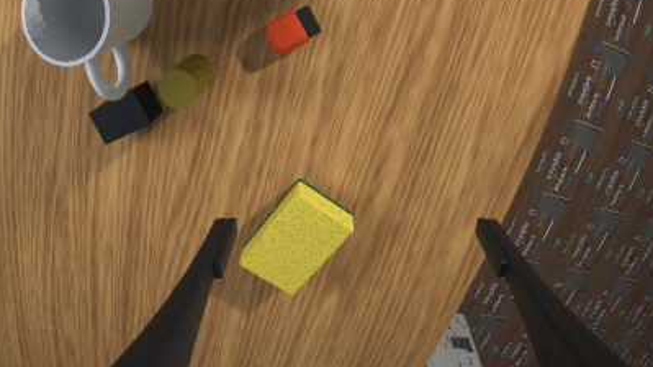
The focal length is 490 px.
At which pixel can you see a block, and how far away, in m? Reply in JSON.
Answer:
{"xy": [126, 113], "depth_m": 0.352}

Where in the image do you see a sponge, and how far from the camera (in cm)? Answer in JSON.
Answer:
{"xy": [297, 238], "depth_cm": 40.6}

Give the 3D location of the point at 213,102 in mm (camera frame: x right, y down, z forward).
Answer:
(-92, -66, 384)

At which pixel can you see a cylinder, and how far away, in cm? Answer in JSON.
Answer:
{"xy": [185, 81], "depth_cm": 31.9}

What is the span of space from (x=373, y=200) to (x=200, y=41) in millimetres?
199

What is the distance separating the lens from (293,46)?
349 millimetres

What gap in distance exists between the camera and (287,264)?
418mm

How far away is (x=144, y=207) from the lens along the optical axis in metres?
0.427

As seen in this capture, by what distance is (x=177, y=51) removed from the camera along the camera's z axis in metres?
0.365

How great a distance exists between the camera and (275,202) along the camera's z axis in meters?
0.424

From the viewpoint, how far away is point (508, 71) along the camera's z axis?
0.374m

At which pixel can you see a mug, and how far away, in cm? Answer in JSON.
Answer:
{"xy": [79, 15], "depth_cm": 34.3}

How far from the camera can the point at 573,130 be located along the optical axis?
4.376ft

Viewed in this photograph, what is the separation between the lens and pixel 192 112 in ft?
1.271

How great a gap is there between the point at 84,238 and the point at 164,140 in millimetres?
147

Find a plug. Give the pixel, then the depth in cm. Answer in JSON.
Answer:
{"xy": [292, 30], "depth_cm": 34.2}

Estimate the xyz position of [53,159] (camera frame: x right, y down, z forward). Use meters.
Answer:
(-0.256, -0.018, 0.406)
